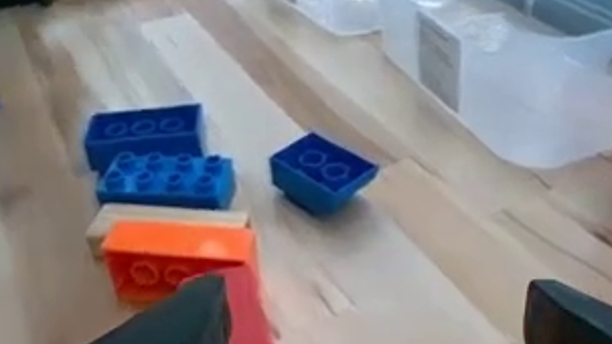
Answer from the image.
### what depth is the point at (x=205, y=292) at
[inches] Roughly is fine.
4

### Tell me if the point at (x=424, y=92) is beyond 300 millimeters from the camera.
Yes.

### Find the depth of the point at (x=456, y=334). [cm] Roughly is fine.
27

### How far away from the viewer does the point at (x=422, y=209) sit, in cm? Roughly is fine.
34

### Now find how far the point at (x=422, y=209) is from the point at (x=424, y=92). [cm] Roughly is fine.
12

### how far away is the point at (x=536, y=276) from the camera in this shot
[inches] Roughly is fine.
12

